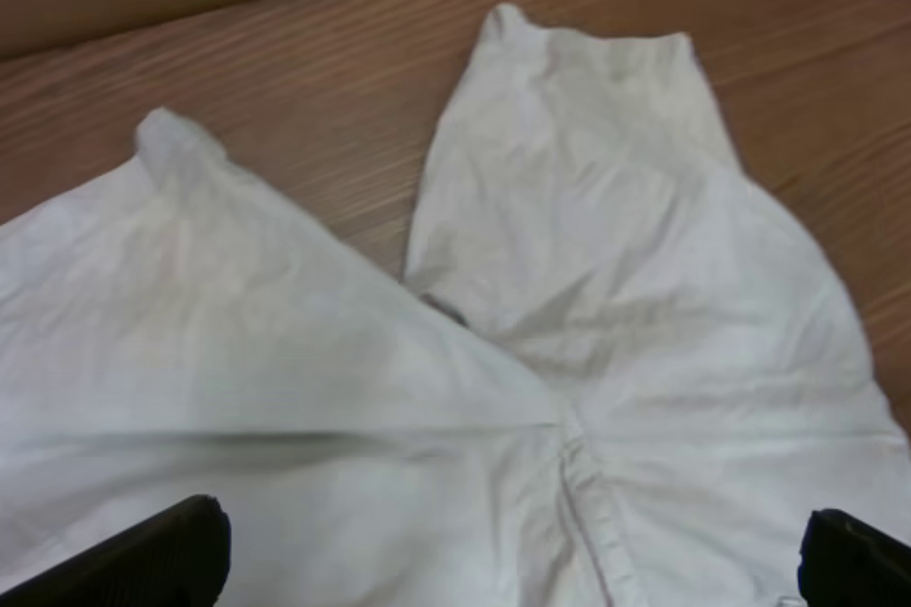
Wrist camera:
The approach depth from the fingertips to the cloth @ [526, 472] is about 233 millimeters.
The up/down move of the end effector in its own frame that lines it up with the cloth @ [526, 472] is 187 millimeters down.
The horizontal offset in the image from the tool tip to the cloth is 6 millimeters to the right.
